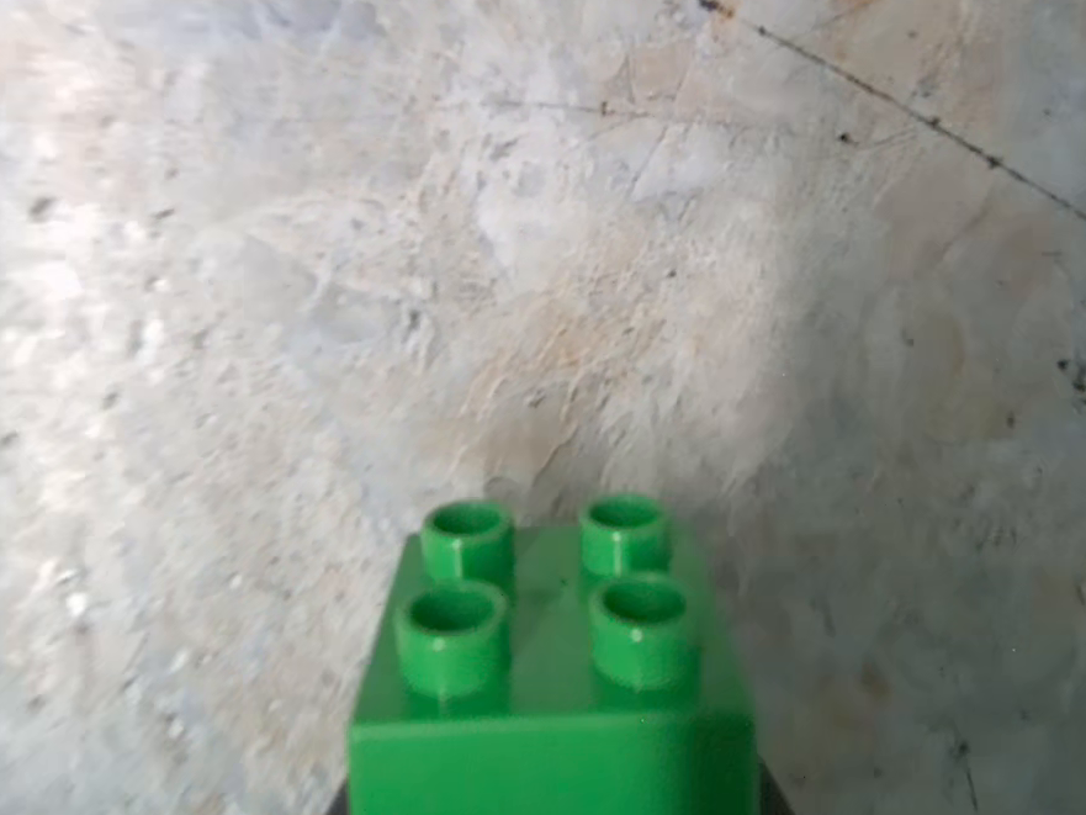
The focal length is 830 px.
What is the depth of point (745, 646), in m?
0.12
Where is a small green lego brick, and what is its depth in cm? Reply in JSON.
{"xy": [552, 776], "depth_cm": 6.6}
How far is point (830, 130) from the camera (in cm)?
11.5
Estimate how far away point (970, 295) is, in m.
0.12
